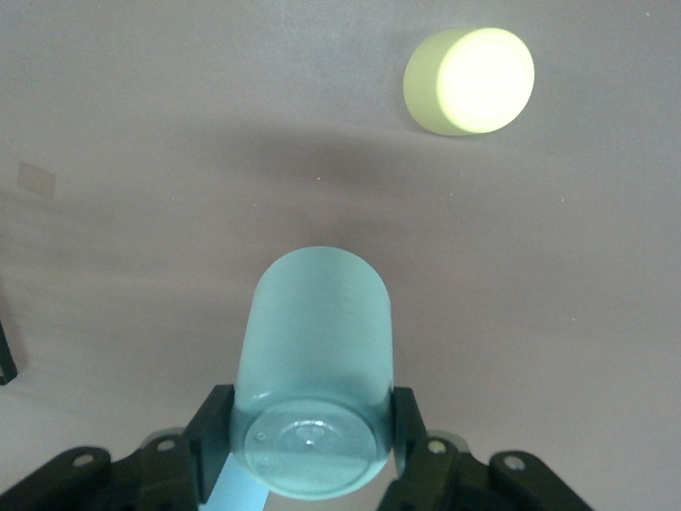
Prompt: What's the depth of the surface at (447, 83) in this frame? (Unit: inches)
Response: 9.3 in

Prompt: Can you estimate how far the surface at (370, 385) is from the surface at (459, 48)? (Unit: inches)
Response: 7.7 in

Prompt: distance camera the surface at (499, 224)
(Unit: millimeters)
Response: 352 mm

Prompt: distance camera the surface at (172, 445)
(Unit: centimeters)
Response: 11.3 cm

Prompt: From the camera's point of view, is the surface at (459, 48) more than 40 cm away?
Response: No

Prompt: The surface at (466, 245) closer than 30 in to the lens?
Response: Yes

